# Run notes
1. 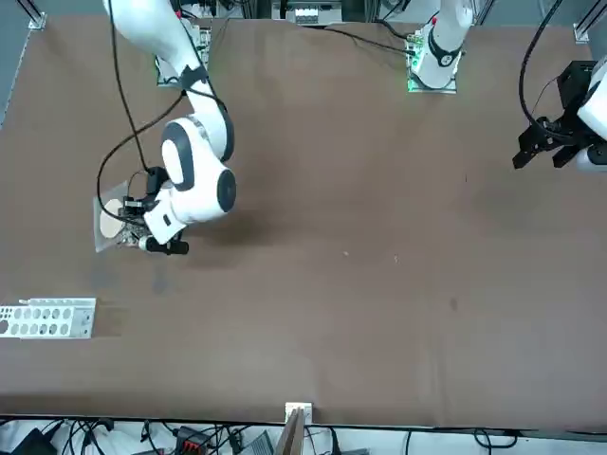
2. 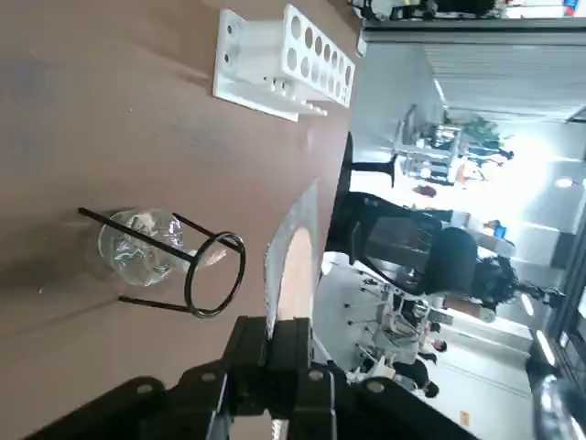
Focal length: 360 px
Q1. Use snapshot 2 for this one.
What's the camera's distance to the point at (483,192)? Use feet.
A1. 19.3ft

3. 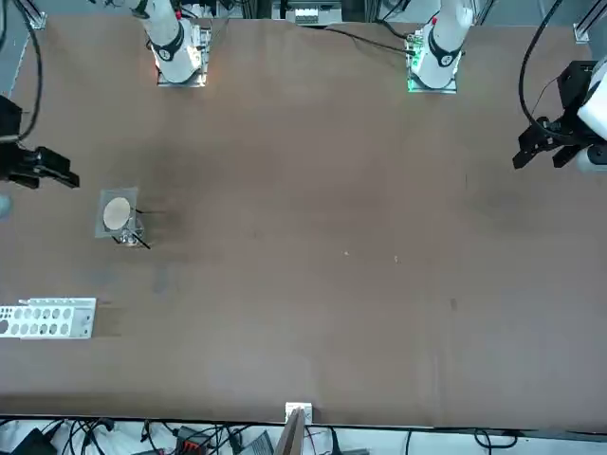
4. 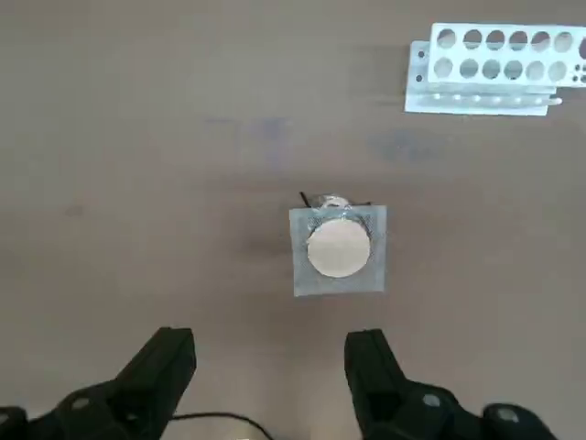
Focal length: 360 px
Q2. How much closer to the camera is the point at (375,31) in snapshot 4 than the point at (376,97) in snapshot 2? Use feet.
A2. 10.0ft

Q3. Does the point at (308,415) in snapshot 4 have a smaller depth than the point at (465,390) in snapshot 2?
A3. yes

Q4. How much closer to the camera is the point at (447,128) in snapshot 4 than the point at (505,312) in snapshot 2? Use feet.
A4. 17.7ft

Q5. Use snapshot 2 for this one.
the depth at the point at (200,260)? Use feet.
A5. 1.0ft

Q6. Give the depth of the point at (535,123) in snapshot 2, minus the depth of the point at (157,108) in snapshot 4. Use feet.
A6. 16.9ft

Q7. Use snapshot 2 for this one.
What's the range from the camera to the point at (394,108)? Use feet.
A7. 13.6ft

